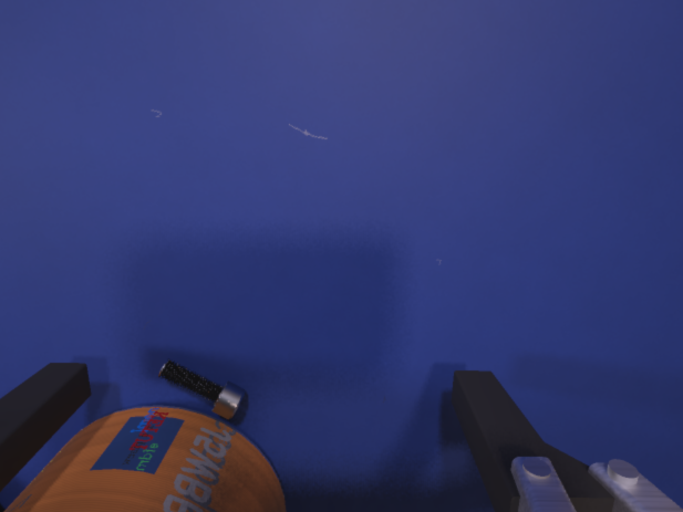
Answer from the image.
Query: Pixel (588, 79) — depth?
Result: 11.2 centimeters
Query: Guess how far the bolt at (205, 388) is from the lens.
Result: 12.6 centimeters
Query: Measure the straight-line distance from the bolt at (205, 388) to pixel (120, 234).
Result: 4.9 centimeters
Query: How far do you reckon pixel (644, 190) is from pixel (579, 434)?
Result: 7.5 centimeters
